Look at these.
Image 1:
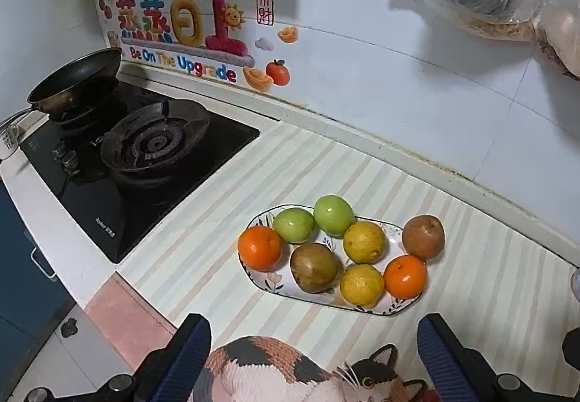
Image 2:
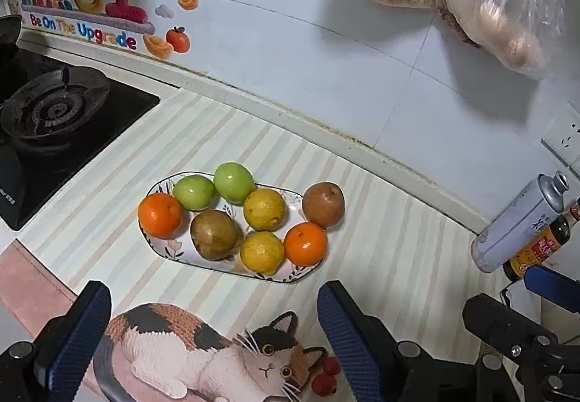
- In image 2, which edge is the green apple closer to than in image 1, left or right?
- left
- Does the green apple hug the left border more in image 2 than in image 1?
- yes
